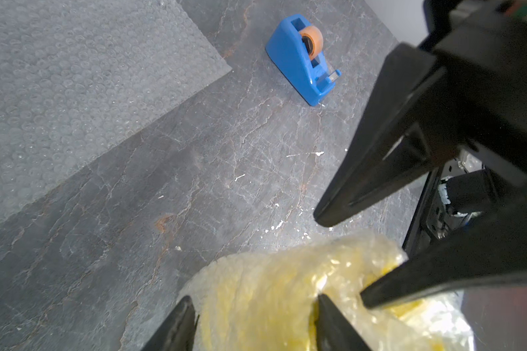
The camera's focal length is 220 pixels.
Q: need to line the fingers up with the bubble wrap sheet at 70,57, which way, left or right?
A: Left
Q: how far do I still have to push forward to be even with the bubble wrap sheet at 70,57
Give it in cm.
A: 20.1 cm
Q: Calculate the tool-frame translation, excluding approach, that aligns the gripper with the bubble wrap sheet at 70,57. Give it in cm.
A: 19.2 cm left / 8.7 cm up
